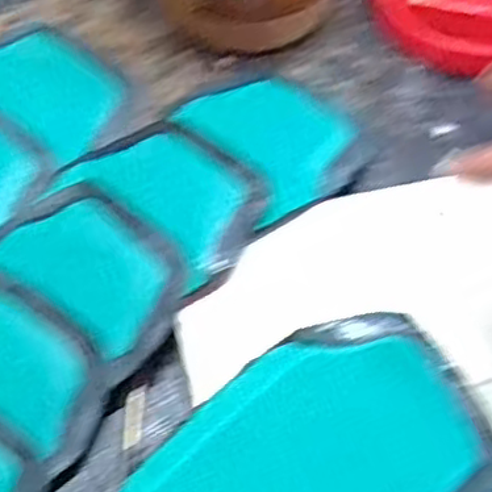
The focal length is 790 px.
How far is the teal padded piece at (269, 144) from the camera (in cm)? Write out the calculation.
Edges: (236, 86), (324, 199)
True span ≈ 7.5 cm
Span in the image = √((324 - 236)² + (199 - 86)²) = 143 px
Distance = focal length · true span / span in the image = 790 · 7.5 / 143 = 41.4 cm
